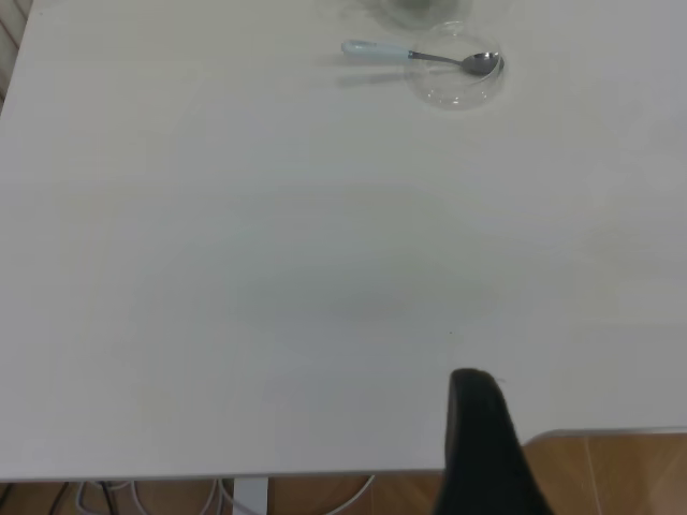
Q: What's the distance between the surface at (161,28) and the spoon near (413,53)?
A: 23 centimetres
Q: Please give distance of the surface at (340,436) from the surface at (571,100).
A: 34 centimetres
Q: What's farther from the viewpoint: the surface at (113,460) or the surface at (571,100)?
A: the surface at (571,100)
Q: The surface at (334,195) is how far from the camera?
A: 53 centimetres
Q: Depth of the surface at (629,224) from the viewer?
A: 51 centimetres
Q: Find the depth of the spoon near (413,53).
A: 59 centimetres
